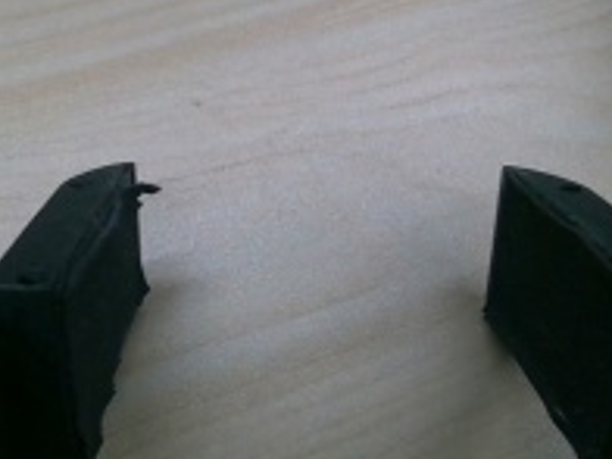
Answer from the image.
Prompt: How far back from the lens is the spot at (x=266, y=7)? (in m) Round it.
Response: 0.14 meters.

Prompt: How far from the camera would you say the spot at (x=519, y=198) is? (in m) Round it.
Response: 0.09 meters.

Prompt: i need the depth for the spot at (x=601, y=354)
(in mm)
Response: 74 millimeters.

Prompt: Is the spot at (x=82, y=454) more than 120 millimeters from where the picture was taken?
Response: No.

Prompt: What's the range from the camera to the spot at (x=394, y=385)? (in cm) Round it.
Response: 11 centimeters.

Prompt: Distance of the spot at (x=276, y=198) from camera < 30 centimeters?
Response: Yes.

